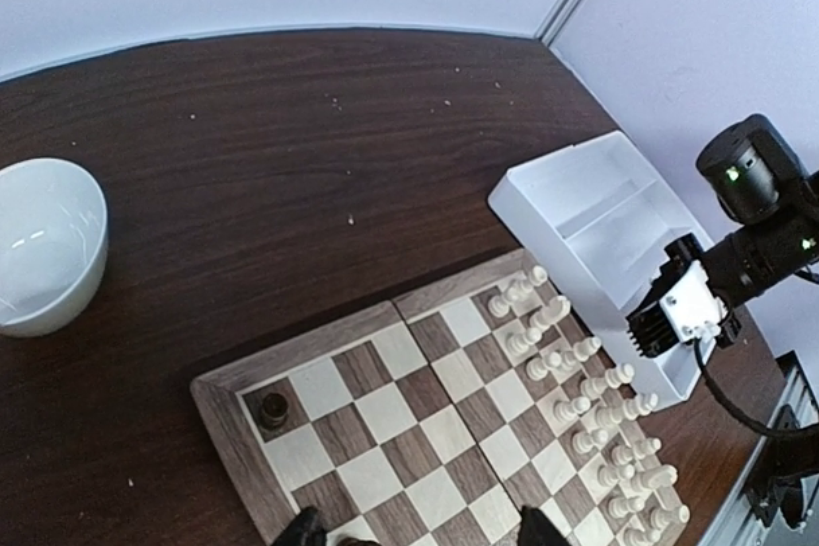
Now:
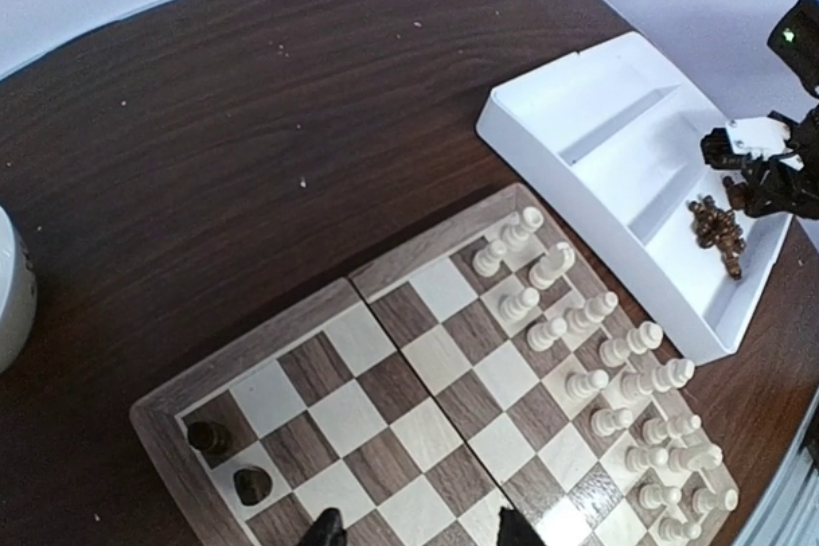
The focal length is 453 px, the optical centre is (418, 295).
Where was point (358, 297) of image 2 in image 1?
[400, 318]
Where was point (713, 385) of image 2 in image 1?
[668, 429]
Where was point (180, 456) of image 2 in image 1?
[237, 428]
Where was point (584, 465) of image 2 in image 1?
[566, 475]
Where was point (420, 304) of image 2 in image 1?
[447, 331]
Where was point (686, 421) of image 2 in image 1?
[649, 443]
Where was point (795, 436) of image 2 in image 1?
[734, 485]
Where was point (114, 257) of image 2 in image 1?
[178, 250]
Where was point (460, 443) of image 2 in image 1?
[473, 444]
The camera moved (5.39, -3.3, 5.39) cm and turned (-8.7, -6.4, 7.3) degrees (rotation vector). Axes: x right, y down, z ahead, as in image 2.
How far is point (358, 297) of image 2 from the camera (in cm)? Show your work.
Match in image 1: (400, 318)
Lens distortion: small
With the camera's turn undone = (400, 318) rotated by (8.7, 6.4, -7.3) degrees = (449, 248)
Parallax in x = 449 - 358 = 91 px
Pixels from centre = 449 - 418 = 31 px
Depth = (focal length * move right - pixels from centre * move ahead) / parallax = (453 * 5.39 - 31 * 5.39) / 91 = (2441.67 - 167.09) / 91 = 2274.58 / 91 = 25.0 cm
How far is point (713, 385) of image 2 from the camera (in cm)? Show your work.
Match in image 1: (668, 429)
Lens distortion: too large to triangulate
Estimated depth ≈ 31.0 cm
